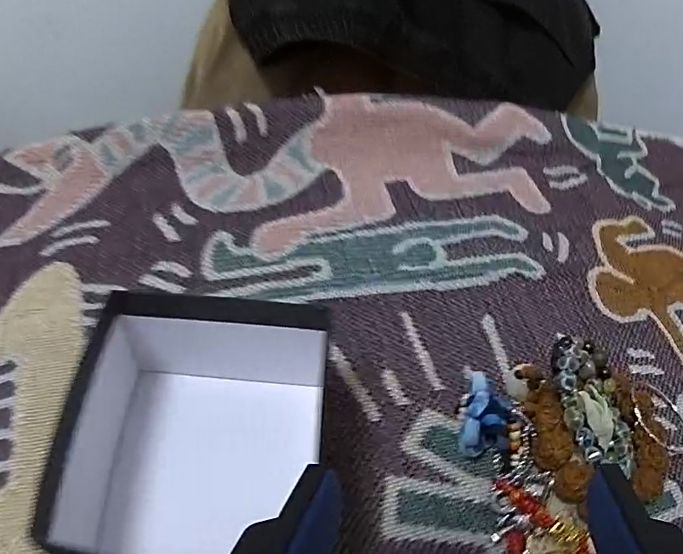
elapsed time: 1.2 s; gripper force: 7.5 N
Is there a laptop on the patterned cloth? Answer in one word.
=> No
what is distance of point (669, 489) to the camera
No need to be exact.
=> 22 cm
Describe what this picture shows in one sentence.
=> An empty open box with a white inside and a pile of colorful beaded jewelry sit on a purple cloth patterned with cartoon-like figures, with gripper fingers at the bottom edge.
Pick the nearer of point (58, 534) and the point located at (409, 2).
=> point (58, 534)
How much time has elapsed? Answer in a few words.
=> 1.2 s
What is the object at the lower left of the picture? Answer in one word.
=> Box
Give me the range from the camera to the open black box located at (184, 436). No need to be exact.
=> 23 cm
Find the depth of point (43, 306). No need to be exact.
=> 29 cm
